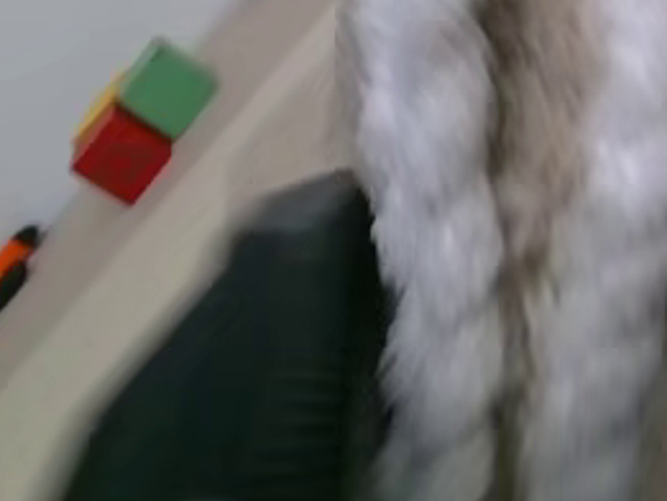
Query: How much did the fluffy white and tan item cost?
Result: Can't tell from the photo.
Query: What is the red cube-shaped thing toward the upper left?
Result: A red block.
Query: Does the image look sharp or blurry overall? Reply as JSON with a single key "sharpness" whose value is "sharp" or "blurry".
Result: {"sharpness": "blurry"}
Query: Compute the depth of the surface at (594, 272) in camera coordinates.
Result: 7.6 centimetres
